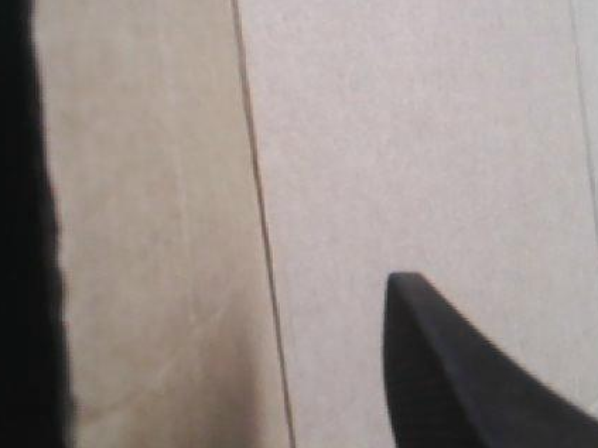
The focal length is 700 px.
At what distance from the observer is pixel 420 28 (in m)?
0.212

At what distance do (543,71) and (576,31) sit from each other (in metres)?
0.035

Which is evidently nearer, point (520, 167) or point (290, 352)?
point (290, 352)

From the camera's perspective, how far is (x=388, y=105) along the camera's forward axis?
0.201m

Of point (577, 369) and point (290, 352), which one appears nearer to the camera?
point (290, 352)

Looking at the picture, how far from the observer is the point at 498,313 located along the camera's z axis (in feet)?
0.794

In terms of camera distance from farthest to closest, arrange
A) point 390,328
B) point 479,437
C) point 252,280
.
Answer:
point 252,280 > point 390,328 > point 479,437

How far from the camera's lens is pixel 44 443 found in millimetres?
74

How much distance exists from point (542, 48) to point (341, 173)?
0.124 metres

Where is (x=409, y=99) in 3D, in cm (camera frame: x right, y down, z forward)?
(3.3, -3.7, 20.8)

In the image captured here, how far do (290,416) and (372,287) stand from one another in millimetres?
42

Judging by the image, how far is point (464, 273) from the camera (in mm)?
229

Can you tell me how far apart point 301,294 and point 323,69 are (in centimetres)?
5.9

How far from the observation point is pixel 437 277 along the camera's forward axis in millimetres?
218

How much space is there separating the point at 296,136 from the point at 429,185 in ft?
0.188

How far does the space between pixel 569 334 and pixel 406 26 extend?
14.0 centimetres

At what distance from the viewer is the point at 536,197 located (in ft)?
0.856

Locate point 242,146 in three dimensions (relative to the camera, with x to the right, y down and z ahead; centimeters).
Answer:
(-1.3, -1.8, 16.2)

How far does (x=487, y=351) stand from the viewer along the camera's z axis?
0.093m

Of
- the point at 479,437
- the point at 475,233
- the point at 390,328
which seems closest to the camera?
the point at 479,437

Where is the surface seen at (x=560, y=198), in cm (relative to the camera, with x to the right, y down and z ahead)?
(10.0, -1.0, 27.3)

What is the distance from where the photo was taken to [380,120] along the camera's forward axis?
0.199 metres

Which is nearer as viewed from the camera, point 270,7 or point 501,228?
point 270,7
